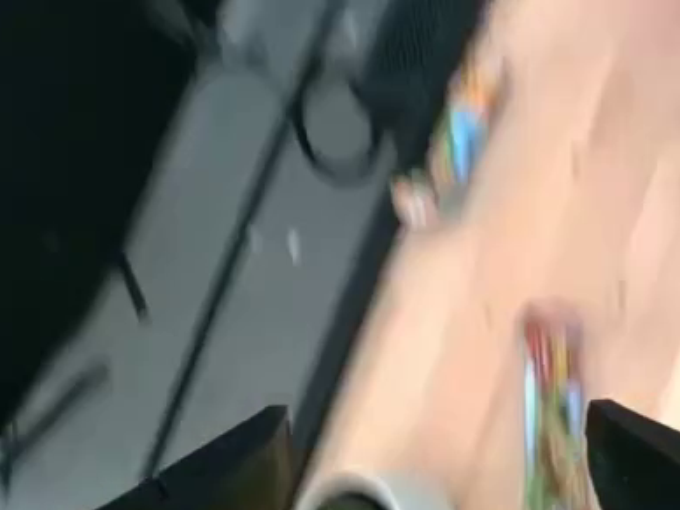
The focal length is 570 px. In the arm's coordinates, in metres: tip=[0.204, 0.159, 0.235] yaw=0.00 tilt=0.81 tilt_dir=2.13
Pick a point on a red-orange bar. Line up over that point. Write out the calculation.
Red-orange bar: at (552, 421)
Going straight down, the gripper lands at: (617, 475)
Gap right in the picture ≈ -0.029 m
Gap up in the picture ≈ 0.029 m
Picture right, in the arm's axes = (cos(yaw), sin(yaw)) = (cos(0.00), sin(0.00)) = (1.000, 0.000)
Picture up, in the arm's axes = (-sin(yaw), cos(yaw)) = (0.000, 1.000)
Move = gap right × picture right + gap up × picture up = -0.029 × (1.000, 0.000) + 0.029 × (0.000, 1.000) = (-0.029, 0.029) m
Goal = tip + move = (0.204, 0.159) + (-0.029, 0.029) = (0.175, 0.188) m
Length of the move = √((-0.029)² + 0.029²) = 0.041 m
Lined up to begin with (within 0.02 m)? 0.041 ≥ 0.02, so no
